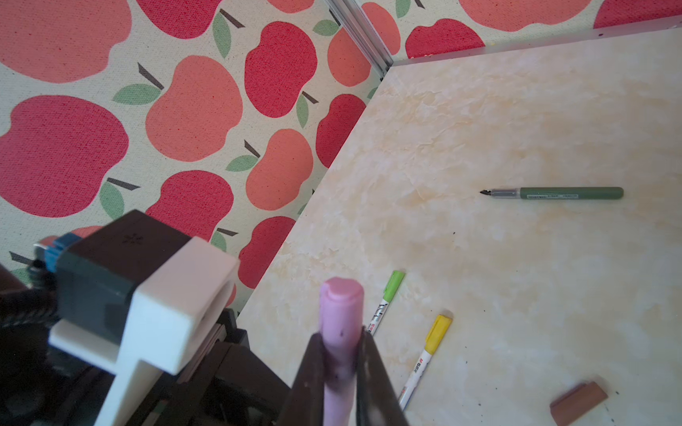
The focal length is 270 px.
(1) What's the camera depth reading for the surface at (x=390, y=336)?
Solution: 34.5 centimeters from the camera.
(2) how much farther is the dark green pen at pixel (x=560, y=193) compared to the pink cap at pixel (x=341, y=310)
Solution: Depth difference is 19.0 centimeters.
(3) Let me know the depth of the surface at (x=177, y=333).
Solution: 8.3 centimeters from the camera.
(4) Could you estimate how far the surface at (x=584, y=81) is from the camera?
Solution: I'd say 30.7 centimeters.
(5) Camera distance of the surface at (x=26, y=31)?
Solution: Depth: 34.6 centimeters.
